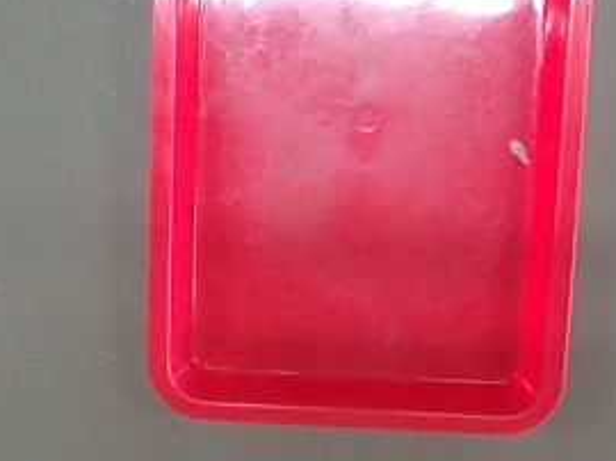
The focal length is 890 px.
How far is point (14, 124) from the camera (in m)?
0.579
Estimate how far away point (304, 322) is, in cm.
58.8
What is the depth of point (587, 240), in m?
0.579
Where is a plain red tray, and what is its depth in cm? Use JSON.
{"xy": [370, 106], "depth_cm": 57.1}
